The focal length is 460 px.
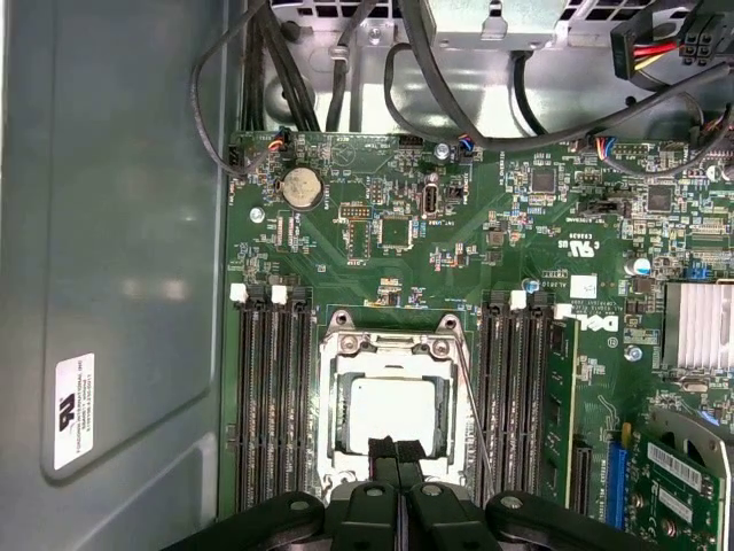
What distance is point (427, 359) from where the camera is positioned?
227 millimetres

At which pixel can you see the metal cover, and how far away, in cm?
(391, 347), 22.8 cm

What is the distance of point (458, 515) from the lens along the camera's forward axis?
0.321 feet

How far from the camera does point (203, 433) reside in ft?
0.737

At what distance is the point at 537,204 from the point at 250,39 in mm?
179

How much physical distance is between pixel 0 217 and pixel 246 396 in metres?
0.154

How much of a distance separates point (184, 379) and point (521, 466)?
6.71 inches

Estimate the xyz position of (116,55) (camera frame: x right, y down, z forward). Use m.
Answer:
(-0.080, -0.072, 0.143)

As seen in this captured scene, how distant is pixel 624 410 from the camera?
22.9 centimetres

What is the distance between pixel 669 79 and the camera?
0.765 feet

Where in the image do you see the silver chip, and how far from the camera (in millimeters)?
(393, 412), 227 millimeters

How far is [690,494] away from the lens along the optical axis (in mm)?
173

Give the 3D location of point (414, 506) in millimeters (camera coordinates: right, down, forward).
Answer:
(11, 52, 105)

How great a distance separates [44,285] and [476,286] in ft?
0.595

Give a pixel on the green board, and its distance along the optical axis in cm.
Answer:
(380, 247), 23.4 cm

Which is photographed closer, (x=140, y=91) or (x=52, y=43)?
(x=52, y=43)

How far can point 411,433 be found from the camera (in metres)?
0.226

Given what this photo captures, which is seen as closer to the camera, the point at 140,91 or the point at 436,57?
the point at 140,91

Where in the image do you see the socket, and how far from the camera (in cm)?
[330,403], 23.5 cm

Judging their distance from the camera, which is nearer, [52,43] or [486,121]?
[52,43]

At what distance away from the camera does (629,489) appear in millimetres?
216
